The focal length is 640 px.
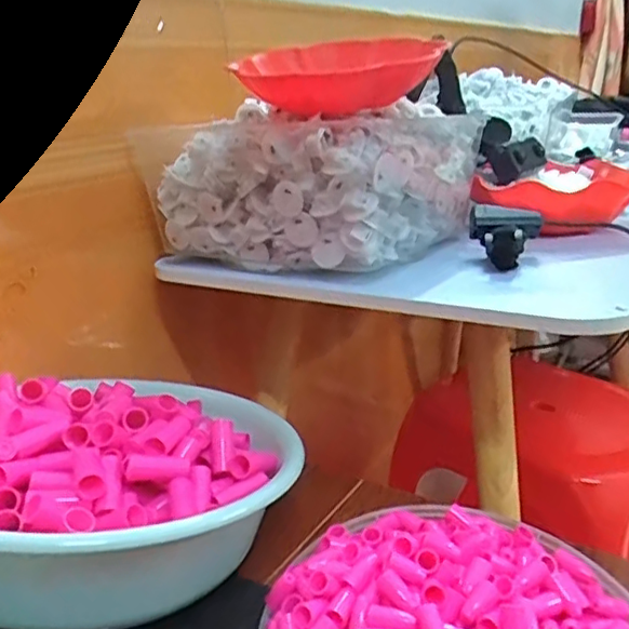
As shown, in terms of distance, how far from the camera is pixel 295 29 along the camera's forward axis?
0.900 m

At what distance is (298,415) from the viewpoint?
1661 millimetres

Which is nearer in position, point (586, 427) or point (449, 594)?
point (449, 594)

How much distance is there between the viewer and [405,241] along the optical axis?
0.626m

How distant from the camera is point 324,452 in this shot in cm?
171.3

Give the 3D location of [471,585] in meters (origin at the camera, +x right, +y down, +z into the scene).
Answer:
(0.095, 0.164, 0.388)

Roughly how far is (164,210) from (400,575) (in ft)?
1.443

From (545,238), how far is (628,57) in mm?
1974

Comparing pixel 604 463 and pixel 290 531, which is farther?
pixel 604 463

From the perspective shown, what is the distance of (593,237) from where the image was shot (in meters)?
0.665

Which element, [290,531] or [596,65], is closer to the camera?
[290,531]

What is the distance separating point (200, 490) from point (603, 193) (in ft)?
1.694

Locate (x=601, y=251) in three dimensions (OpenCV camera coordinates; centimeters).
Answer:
(29.9, -6.6, 66.6)

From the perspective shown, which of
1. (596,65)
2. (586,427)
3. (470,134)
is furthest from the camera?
(596,65)

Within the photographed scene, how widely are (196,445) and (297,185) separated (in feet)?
0.790

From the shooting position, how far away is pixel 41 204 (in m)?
0.726

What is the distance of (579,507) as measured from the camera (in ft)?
2.348

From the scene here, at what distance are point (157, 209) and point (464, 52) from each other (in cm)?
58.5

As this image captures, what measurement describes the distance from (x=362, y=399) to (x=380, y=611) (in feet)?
4.051

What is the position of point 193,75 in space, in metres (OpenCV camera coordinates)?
(-0.140, -0.278, 0.743)

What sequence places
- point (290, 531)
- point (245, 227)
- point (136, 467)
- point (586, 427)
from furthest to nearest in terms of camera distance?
1. point (586, 427)
2. point (245, 227)
3. point (290, 531)
4. point (136, 467)

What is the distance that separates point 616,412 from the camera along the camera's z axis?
81.6 cm

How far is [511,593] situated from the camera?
375mm
